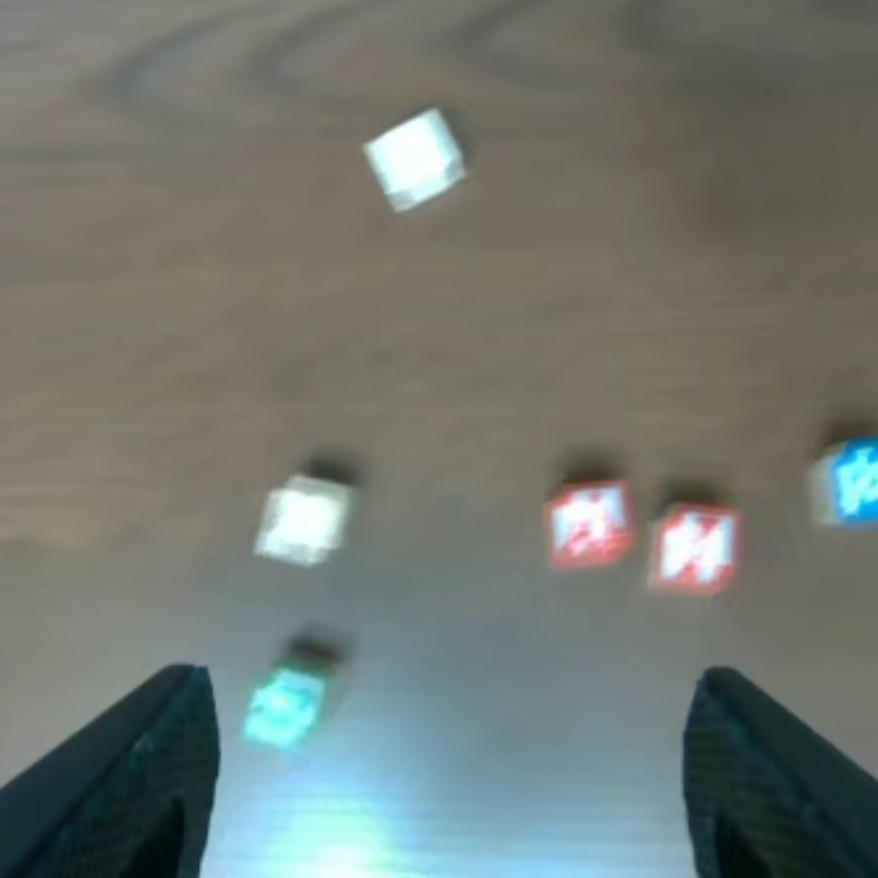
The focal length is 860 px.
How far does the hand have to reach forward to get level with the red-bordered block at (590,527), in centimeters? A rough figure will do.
The remaining forward travel before the fingers are even with the red-bordered block at (590,527) is 26 cm.

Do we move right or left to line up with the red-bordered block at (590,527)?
Relative to the end effector, the red-bordered block at (590,527) falls on the right.

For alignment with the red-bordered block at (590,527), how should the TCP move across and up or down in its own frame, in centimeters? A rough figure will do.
The in-plane displacement from the gripper axis to the red-bordered block at (590,527) amounts to 7 cm right and 15 cm down.

